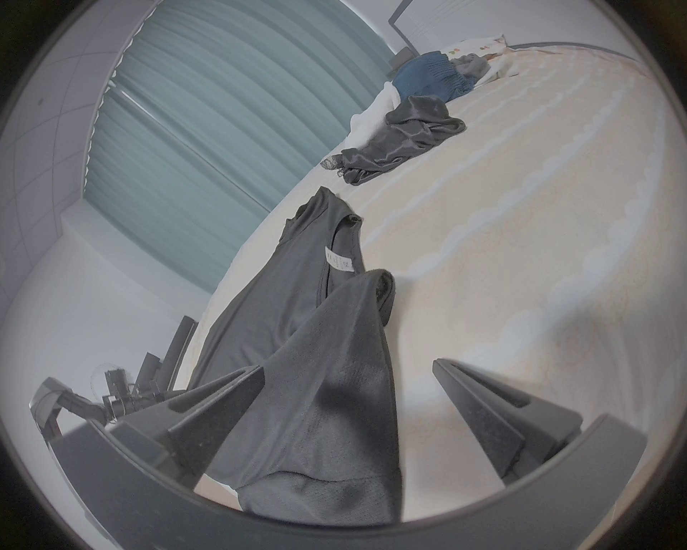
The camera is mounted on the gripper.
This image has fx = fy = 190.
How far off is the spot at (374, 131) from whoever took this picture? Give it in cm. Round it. 30 cm from the camera.
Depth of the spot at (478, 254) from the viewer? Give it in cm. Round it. It's roughly 10 cm from the lens.
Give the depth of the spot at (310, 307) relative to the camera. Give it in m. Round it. It's roughly 0.20 m from the lens.
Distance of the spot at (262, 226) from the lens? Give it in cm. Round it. It's 113 cm away.
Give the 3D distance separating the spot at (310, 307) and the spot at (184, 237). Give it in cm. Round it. They're about 237 cm apart.
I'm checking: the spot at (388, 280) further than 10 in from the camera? no
